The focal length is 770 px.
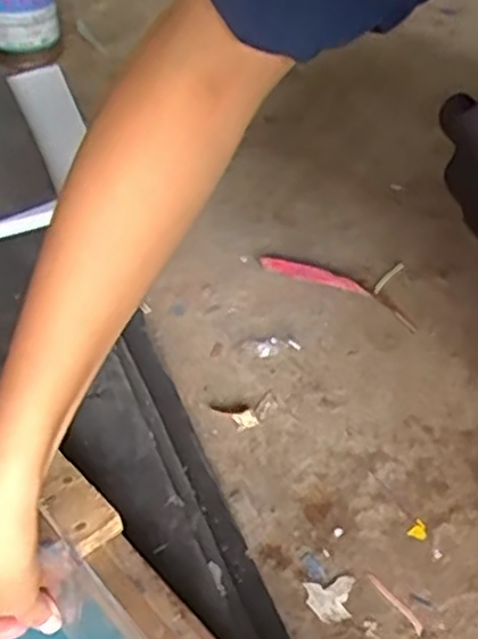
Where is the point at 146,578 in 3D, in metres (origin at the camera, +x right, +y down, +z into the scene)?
(-0.051, 0.143, 0.413)

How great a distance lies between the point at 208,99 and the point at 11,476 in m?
0.183

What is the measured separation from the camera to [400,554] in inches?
20.63

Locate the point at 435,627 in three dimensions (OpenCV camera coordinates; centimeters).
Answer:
(12.7, 19.8, 48.5)

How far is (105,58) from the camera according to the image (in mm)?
1240

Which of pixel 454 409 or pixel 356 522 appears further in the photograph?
pixel 454 409

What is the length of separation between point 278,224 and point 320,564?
38.9 centimetres

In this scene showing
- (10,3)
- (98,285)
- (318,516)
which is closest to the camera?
(98,285)

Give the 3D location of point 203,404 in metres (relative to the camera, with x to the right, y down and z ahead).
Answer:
(-0.030, 0.070, 0.626)

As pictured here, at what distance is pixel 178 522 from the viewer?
0.485 metres

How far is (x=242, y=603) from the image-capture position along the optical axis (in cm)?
46.3

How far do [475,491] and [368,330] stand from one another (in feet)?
0.595

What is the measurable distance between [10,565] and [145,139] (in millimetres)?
196

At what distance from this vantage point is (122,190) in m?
0.335

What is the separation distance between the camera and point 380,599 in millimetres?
499

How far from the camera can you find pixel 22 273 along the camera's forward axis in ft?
2.208

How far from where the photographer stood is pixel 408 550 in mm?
526

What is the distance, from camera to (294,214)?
2.697 ft

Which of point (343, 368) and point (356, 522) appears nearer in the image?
point (356, 522)

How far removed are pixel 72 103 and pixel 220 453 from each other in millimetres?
444

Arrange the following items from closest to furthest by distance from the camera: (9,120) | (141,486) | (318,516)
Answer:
(141,486) → (318,516) → (9,120)

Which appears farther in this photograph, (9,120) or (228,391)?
(9,120)

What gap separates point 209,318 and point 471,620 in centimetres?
34.9
